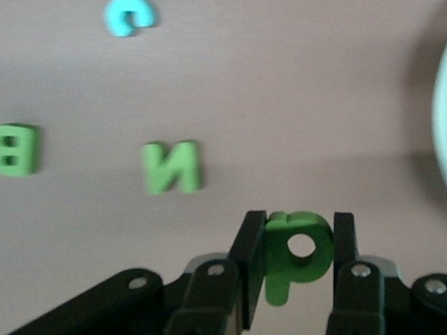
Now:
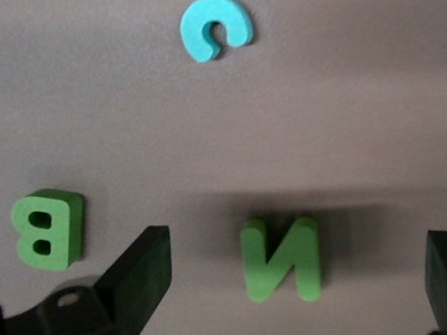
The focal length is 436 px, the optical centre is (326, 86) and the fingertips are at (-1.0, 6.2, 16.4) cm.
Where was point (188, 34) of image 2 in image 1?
[110, 19]
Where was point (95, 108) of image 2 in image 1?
[47, 68]
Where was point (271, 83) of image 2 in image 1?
[165, 51]
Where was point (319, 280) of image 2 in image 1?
[198, 179]
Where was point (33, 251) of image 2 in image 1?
[2, 163]
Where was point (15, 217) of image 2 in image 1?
out of view
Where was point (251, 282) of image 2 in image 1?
[150, 181]
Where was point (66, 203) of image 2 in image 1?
[27, 129]
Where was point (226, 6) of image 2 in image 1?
[136, 1]
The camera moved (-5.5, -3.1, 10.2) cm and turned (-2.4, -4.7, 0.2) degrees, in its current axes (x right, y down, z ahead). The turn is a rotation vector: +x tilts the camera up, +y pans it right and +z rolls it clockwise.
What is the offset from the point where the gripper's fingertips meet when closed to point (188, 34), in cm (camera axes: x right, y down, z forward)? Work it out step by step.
Same point in image 1: (110, 19)
Lens distortion: small, but the parallax is too slight for a reliable depth
Estimated depth ~ 15.9 cm
Right of the camera = (x - centre x) * depth / focal length = (188 - 326) * 15.9 / 436 = -5.0 cm
Down from the camera = (y - centre y) * depth / focal length = (34 - 86) * 15.9 / 436 = -1.9 cm
From the fingertips = (right, down, depth) - fingertips = (-5.0, -1.9, 15.9) - (-1.0, 6.2, 16.4) = (-4.0, -8.1, -0.5) cm
Would closing now pinch that exact spot? no
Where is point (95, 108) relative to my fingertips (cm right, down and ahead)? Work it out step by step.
Same point in image 1: (47, 68)
Lens distortion: small
With the camera's turn undone = (47, 68) rotated by (2.4, 4.7, -0.2) degrees = (94, 52)
Parallax in y = 52 - 108 = -56 px
Pixels from centre = 52 - 86 = -34 px
Depth = (focal length * move down - pixels from centre * move ahead) / parallax = (436 * (-3.1) - (-34) * 10.2) / (-56) = (-1351.6 - (-346.8)) / (-56) = -1004.8 / (-56) = 17.9 cm
Right of the camera = (x - centre x) * depth / focal length = (95 - 326) * 17.9 / 436 = -9.5 cm
Down from the camera = (y - centre y) * depth / focal length = (108 - 86) * 17.9 / 436 = 0.9 cm
From the fingertips = (right, down, depth) - fingertips = (-9.5, 0.9, 17.9) - (-1.0, 6.2, 16.4) = (-8.5, -5.3, 1.5) cm
Would closing now pinch that exact spot? no
